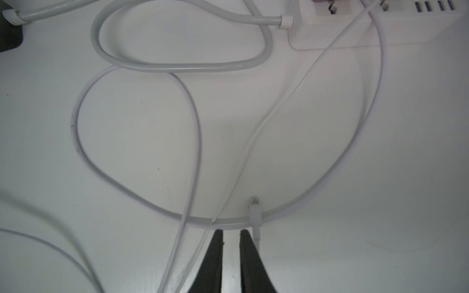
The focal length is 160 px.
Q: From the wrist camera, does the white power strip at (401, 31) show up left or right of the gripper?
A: right
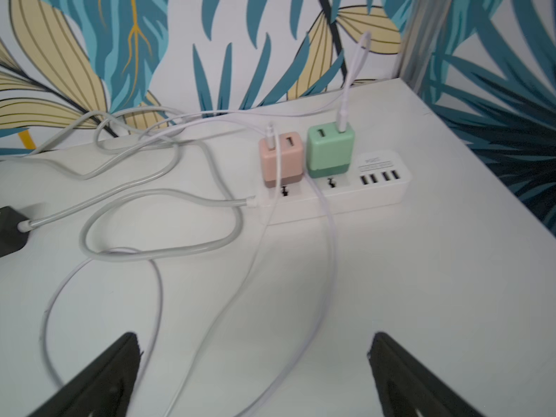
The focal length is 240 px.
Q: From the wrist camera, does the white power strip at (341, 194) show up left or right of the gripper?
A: right
